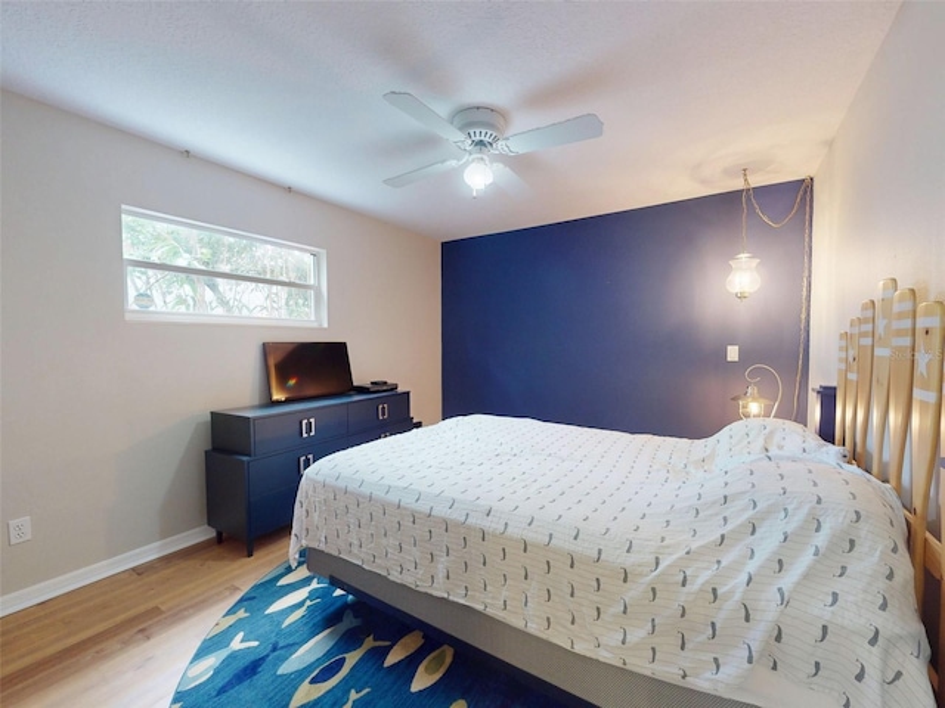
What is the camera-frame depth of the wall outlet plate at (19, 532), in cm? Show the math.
Edge pixels: (19, 517), (19, 543)
Actual size across the line of sight: about 12.7 cm
Size in the image = 543 - 517 = 26 px
Focal length: about 390 px
Depth = focal length * actual size / size in the image = 390 * 12.7 / 26 = 190.5 cm
